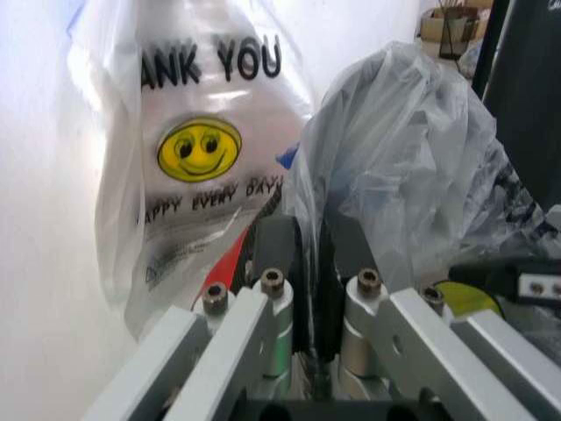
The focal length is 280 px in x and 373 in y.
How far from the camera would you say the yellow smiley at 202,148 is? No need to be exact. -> 15 in
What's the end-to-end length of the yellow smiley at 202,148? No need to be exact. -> 4 in
